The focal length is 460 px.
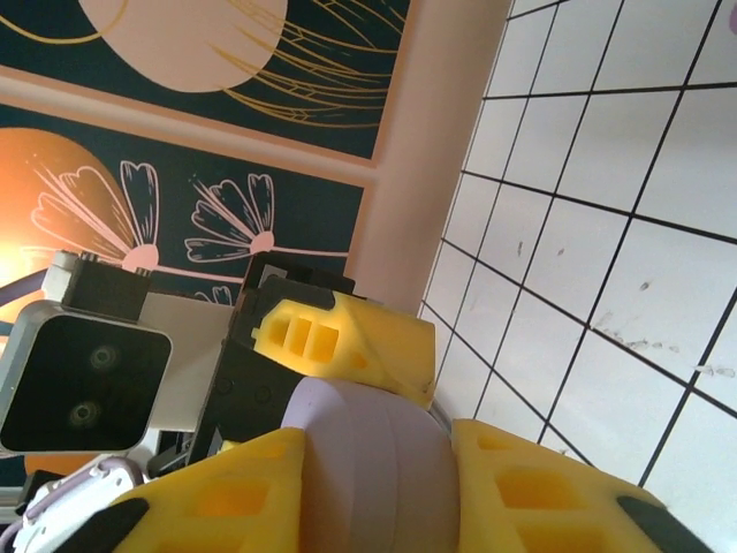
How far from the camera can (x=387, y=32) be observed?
63.8 cm

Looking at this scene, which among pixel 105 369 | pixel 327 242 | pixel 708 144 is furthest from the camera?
pixel 327 242

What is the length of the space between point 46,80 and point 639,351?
69.9 cm

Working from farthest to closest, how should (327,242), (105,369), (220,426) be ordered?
(327,242), (220,426), (105,369)

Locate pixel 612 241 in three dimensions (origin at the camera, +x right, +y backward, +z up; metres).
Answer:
(0.208, -0.385, 0.034)

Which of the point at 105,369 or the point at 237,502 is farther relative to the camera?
the point at 105,369

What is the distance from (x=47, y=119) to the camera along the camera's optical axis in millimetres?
559

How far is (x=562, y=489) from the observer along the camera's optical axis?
0.07m

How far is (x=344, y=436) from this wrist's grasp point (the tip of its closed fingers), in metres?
0.02

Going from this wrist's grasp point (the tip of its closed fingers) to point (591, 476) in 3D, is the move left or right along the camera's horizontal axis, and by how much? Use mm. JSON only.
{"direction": "right", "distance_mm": 31}

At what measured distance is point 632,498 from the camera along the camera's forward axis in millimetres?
62

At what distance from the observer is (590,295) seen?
399 mm

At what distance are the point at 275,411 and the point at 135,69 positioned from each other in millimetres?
572

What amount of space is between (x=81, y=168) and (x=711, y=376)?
2.287 ft

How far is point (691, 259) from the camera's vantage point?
319 mm

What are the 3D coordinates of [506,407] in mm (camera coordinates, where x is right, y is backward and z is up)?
(146, -481, -134)

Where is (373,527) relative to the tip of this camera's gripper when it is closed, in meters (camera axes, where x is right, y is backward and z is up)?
(-0.001, 0.025, -0.003)

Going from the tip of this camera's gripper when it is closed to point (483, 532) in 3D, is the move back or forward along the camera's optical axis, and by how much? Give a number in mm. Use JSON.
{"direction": "back", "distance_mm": 36}

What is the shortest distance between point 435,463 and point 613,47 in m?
0.47

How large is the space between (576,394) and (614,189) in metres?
0.18

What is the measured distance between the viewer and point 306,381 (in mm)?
102

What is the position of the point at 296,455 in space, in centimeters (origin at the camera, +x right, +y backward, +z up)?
(-1.2, -7.6, -2.9)

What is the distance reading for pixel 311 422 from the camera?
0.09m

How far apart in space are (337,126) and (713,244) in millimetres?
494

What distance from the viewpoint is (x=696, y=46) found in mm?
340

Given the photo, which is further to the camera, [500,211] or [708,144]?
[500,211]

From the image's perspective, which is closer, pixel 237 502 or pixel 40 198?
pixel 237 502
